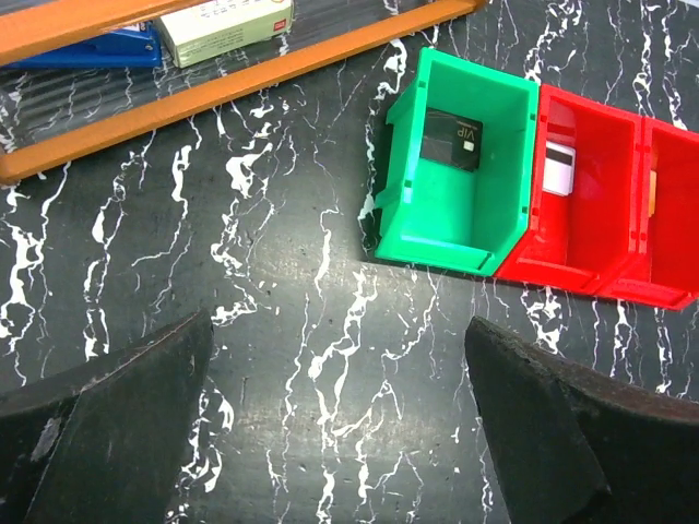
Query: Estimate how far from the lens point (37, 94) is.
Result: 35.3 centimeters.
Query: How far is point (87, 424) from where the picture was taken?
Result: 7.7 centimeters.
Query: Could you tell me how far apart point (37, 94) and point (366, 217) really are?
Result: 30.2 centimeters.
